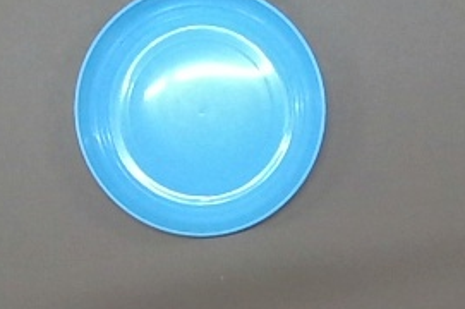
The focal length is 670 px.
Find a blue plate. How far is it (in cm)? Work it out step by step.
Position in the image: (201, 96)
Endpoints: (76, 109), (325, 109)
Size in pixels = 325 - 76 = 249 px
True size ≈ 19.7 cm
Depth = focal length * true size / size in pixels = 670 * 19.7 / 249 = 53.0 cm
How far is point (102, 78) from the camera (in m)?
0.528
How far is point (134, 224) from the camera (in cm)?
55.8
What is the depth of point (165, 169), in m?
0.545
